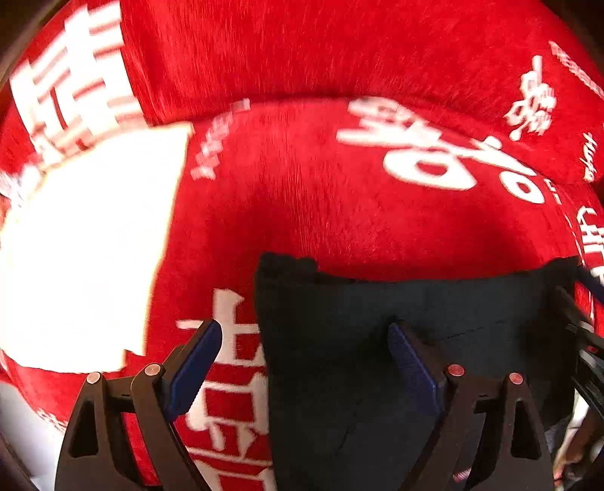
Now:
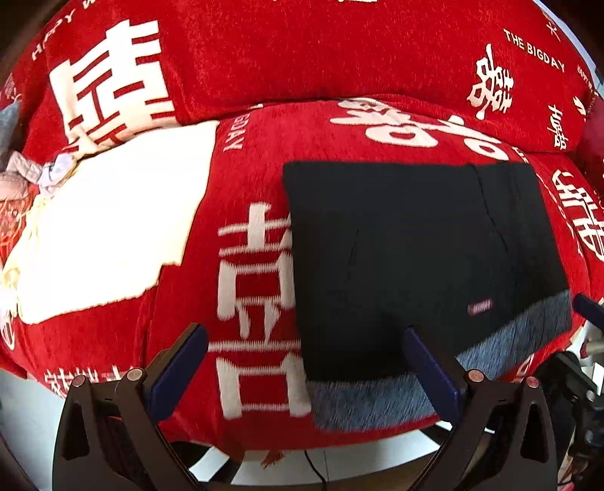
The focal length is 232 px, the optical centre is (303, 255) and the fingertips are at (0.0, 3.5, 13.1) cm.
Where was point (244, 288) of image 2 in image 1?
[215, 406]
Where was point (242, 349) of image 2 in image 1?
[217, 458]
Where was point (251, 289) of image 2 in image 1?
[222, 409]
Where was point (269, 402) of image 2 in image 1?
out of view
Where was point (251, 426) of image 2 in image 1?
out of view
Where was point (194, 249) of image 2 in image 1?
[154, 340]
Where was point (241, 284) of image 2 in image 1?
[211, 400]
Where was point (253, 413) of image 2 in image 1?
out of view
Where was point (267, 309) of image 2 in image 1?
[241, 431]
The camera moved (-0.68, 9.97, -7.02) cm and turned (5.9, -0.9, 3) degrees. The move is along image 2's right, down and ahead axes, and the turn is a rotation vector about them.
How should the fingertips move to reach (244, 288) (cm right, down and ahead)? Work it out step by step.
Same point in image 1: (215, 406)
Lens distortion: too large to triangulate
Estimated depth ~ 19.5 cm
Right of the camera = (x - centre x) * depth / focal length = (244 - 303) * 19.5 / 232 = -5.0 cm
Down from the camera = (y - centre y) * depth / focal length = (288 - 255) * 19.5 / 232 = 2.8 cm
Offset = (right, down, depth) - fingertips = (-5.0, 2.8, 19.5) - (0.0, 3.5, 13.1) = (-5.0, -0.7, 6.4) cm
Between the fingers? no
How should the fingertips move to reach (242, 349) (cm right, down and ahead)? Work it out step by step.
Same point in image 1: (217, 458)
Lens distortion: too large to triangulate
Estimated depth ~ 17.5 cm
Right of the camera ~ -5.0 cm
Down from the camera ~ 7.7 cm
Offset = (right, down, depth) - fingertips = (-5.0, 7.7, 17.5) - (0.0, 3.5, 13.1) = (-5.0, 4.2, 4.4) cm
Between the fingers? no
